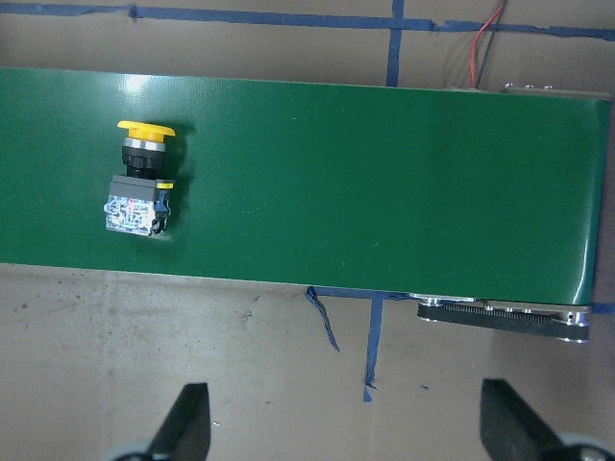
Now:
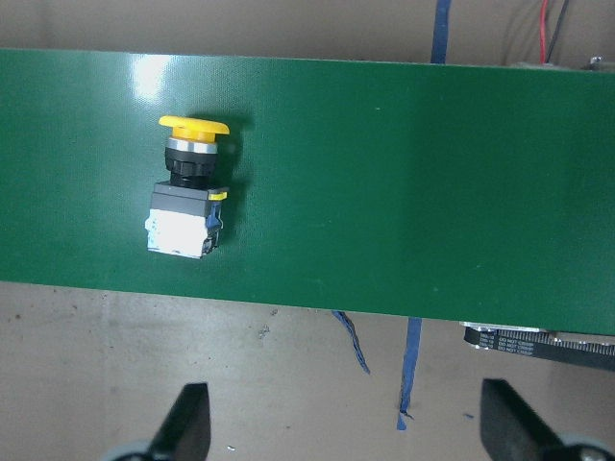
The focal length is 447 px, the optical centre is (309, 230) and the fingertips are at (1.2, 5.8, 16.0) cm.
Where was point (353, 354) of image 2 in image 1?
[325, 334]
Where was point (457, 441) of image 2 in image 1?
[416, 410]
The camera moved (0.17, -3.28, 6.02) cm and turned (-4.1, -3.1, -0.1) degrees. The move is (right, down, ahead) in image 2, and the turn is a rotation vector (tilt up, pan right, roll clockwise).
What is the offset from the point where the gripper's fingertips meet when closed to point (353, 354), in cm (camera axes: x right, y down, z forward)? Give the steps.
In image 1: (325, 334)
Lens distortion: small
With the camera's turn undone = (325, 334) rotated by (4.1, 3.1, 0.1) degrees = (349, 301)
Shift in y = 301 - 354 = -53 px
Pixels from centre = 301 - 230 = 71 px
Depth = (focal length · move down - pixels from centre · move ahead) / shift = (447 · (-3.28) - 71 · 6.02) / (-53) = (-1466.16 - 427.42) / (-53) = -1893.58 / (-53) = 35.7 cm
Right of the camera = (x - centre x) · depth / focal length = (353 - 309) · 35.7 / 447 = 3.5 cm
Down from the camera = (y - centre y) · depth / focal length = (354 - 230) · 35.7 / 447 = 9.9 cm
Offset = (right, down, depth) - fingertips = (3.5, 9.9, 35.7) - (1.2, 5.8, 16.0) = (2.3, 4.1, 19.7) cm
Between the fingers? no
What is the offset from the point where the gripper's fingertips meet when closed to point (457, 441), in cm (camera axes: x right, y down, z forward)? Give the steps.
In image 1: (416, 410)
Lens distortion: small
With the camera's turn undone = (416, 410) rotated by (4.1, 3.1, 0.1) degrees = (439, 376)
Shift in y = 376 - 441 = -65 px
Pixels from centre = 376 - 230 = 146 px
Depth = (focal length · move down - pixels from centre · move ahead) / shift = (447 · (-3.28) - 146 · 6.02) / (-65) = (-1466.16 - 878.92) / (-65) = -2345.08 / (-65) = 36.1 cm
Right of the camera = (x - centre x) · depth / focal length = (457 - 309) · 36.1 / 447 = 12.0 cm
Down from the camera = (y - centre y) · depth / focal length = (441 - 230) · 36.1 / 447 = 17.0 cm
Offset = (right, down, depth) - fingertips = (12.0, 17.0, 36.1) - (1.2, 5.8, 16.0) = (10.8, 11.2, 20.1) cm
Between the fingers? no
